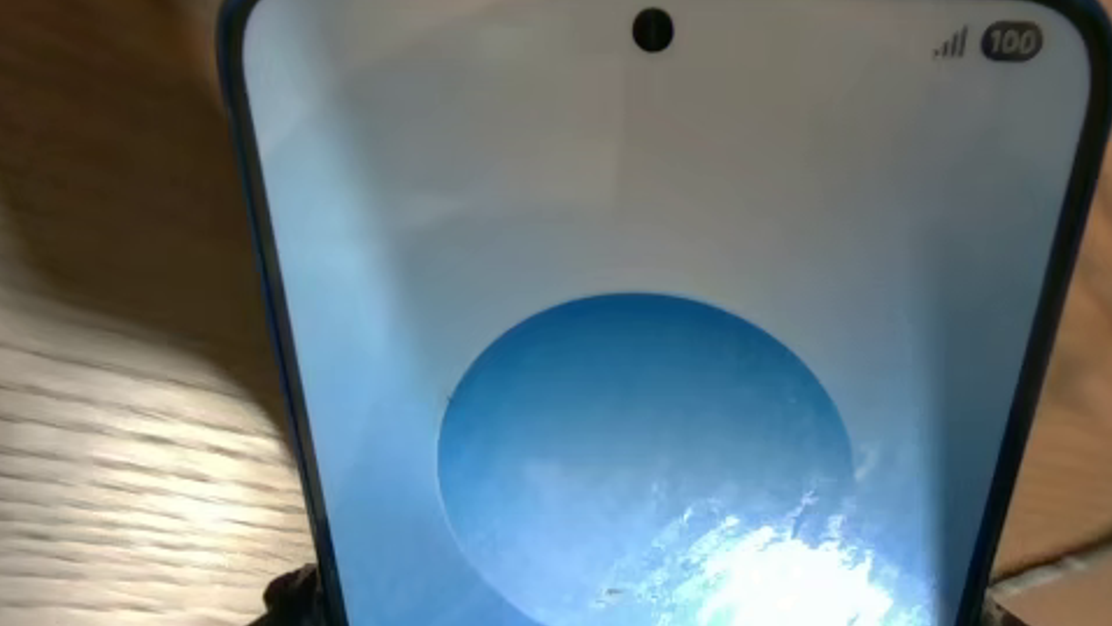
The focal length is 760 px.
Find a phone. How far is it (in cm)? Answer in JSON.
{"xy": [668, 198], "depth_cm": 7.0}
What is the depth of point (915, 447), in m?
0.08
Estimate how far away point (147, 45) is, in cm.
7.5
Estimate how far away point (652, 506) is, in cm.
8.1
